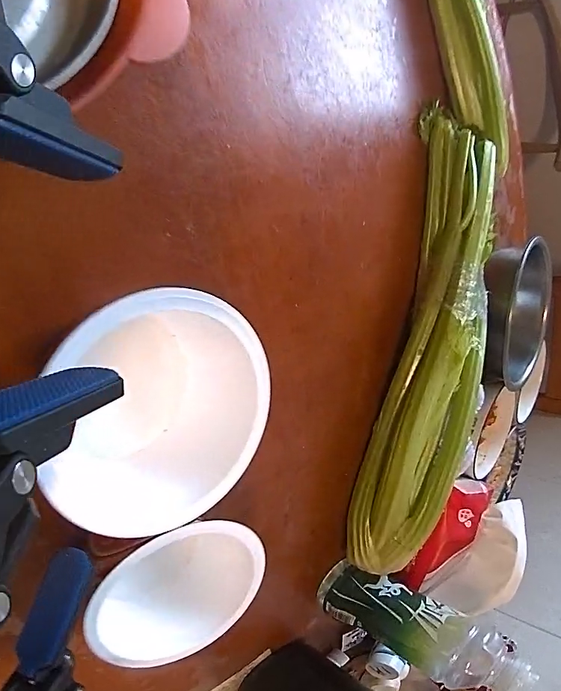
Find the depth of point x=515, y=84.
95.5cm
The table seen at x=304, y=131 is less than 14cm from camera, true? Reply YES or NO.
NO
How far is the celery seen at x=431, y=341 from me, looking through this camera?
34.8cm
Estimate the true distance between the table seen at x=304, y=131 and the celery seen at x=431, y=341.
18.7cm
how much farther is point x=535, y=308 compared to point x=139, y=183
28.4cm
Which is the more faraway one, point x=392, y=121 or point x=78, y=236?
point x=392, y=121
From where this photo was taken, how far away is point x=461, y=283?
33.9cm
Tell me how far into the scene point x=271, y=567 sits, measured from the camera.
34.2cm
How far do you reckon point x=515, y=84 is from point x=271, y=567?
122.1cm
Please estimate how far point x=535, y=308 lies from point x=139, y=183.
46.5cm
